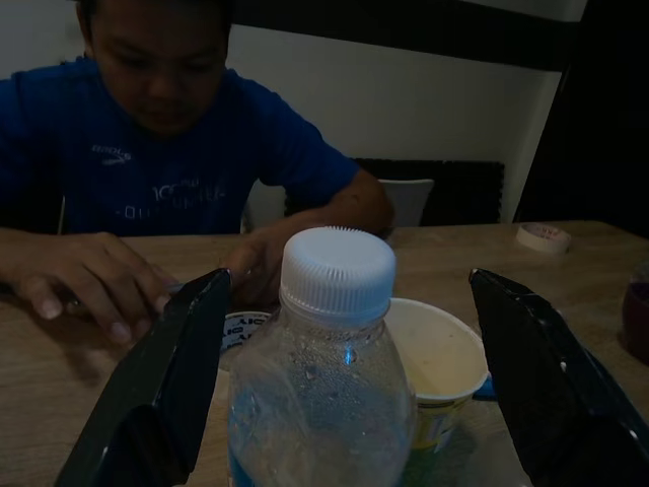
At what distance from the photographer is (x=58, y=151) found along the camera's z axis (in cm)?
53.1

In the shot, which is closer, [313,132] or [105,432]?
[105,432]

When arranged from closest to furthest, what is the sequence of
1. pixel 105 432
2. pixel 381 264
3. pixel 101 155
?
pixel 105 432 → pixel 381 264 → pixel 101 155

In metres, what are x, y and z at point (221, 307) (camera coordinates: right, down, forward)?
(-0.026, 0.016, 0.101)

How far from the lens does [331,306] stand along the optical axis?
106 millimetres

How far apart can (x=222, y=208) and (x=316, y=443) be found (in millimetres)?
571

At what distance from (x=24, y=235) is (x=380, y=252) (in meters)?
0.404

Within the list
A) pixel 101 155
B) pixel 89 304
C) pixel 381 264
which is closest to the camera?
pixel 381 264

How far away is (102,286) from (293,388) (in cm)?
27.9

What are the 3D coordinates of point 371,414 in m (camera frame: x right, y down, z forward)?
(0.012, 0.049, 0.117)

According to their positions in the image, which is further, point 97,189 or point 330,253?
point 97,189

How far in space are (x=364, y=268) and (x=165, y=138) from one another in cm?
52.8

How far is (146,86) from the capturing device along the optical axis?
43.7 centimetres

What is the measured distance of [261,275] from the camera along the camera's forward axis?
414 millimetres

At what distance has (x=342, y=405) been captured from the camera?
0.115 metres

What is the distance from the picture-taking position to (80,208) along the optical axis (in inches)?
23.26

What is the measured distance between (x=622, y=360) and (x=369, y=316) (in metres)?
0.464

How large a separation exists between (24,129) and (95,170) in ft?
0.290

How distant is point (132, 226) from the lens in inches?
23.97

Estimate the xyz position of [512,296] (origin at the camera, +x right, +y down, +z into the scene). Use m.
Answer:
(0.040, 0.012, 0.090)

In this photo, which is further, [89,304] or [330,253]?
[89,304]

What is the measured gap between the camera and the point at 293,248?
0.374 feet

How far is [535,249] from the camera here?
2.334ft
